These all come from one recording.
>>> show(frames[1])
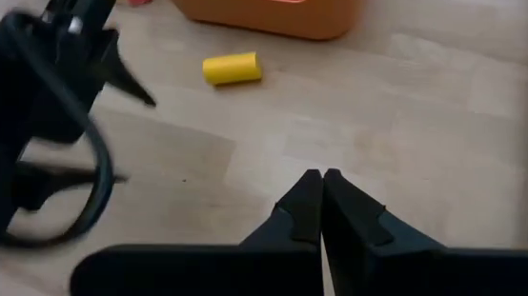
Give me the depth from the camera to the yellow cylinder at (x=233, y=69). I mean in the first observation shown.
34.6 cm.

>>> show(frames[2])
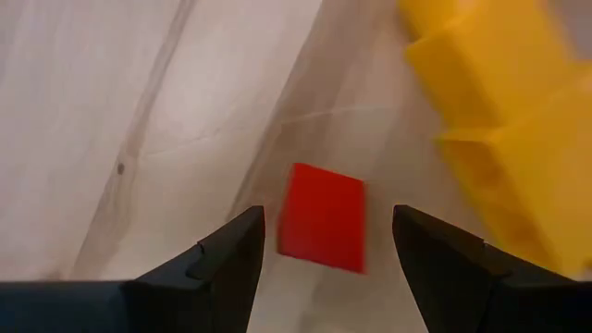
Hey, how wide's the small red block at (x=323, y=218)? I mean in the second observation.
3.2 cm.

